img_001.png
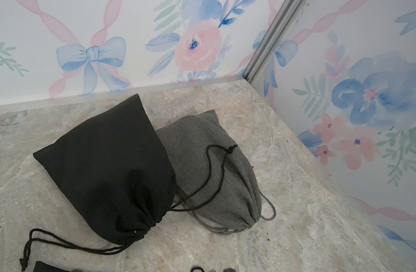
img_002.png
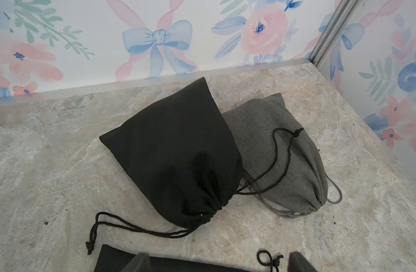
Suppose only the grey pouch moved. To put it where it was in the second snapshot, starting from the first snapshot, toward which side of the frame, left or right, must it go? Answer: Right
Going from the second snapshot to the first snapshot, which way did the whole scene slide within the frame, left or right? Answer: Left
